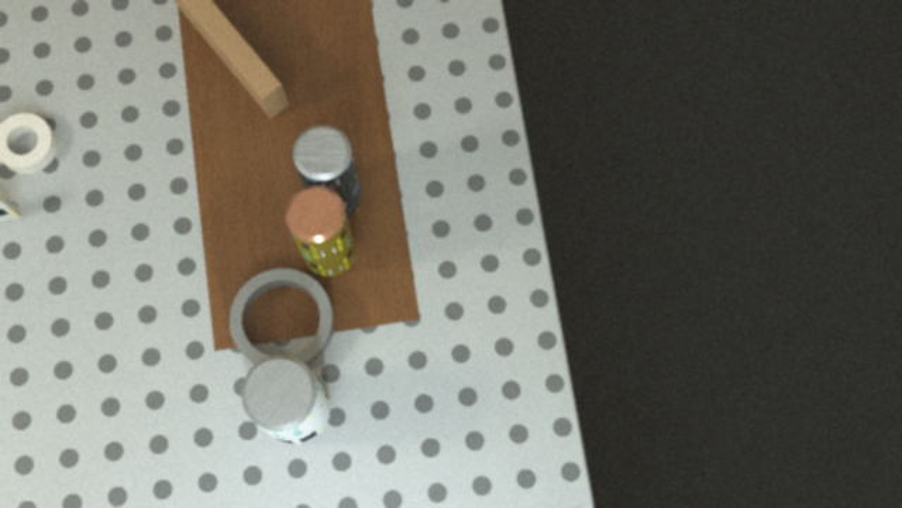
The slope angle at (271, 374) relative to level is 0 degrees.
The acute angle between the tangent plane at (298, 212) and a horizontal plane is 1 degree.
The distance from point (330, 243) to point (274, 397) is 147 mm.
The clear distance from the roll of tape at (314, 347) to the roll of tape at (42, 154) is 248 mm.
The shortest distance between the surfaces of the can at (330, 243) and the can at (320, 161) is 5 mm.
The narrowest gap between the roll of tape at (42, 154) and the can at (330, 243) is 276 mm.
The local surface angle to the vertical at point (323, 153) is 90 degrees.
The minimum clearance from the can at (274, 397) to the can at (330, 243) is 101 mm.
